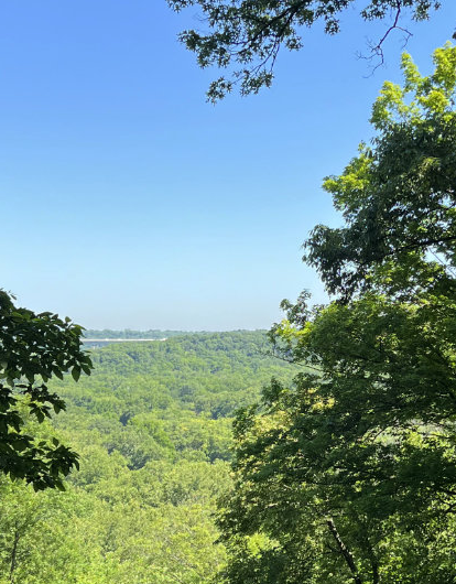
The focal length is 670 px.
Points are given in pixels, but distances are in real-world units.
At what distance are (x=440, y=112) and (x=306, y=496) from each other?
7.63 meters

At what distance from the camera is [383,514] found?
1039 centimetres

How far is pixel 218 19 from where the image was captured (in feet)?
21.4

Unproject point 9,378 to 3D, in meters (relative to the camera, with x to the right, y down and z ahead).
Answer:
(-1.64, 0.65, 5.09)

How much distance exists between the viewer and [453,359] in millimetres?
11512

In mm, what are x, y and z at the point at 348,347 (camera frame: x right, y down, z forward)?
(2115, 968, 11675)

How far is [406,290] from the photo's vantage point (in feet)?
39.1

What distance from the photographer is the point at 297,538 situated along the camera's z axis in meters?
13.0

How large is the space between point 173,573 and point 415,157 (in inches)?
1614

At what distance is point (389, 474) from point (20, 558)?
59.7 feet

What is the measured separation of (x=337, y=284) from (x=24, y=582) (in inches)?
755

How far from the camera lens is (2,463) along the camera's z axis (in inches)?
201

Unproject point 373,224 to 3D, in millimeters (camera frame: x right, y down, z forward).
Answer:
(2210, -1024, 10054)

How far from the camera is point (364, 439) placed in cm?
1110

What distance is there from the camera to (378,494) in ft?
34.0

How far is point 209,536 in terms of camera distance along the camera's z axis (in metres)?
39.6

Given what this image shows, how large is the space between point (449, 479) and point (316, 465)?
2.15 metres
